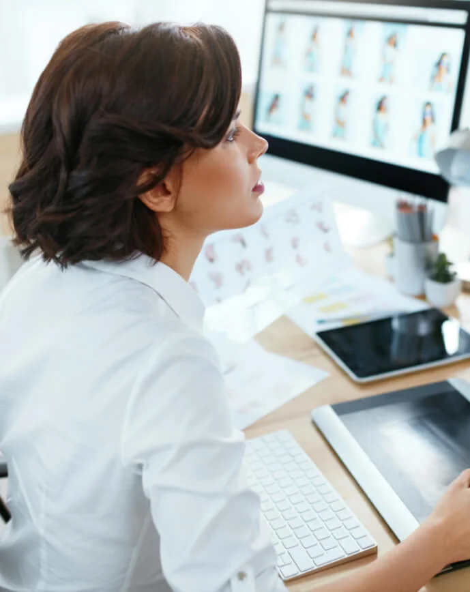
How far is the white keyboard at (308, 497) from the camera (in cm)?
74.4
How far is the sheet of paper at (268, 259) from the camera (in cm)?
121.7
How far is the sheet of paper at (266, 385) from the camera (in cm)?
100.5
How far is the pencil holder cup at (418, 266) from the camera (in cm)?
122.6
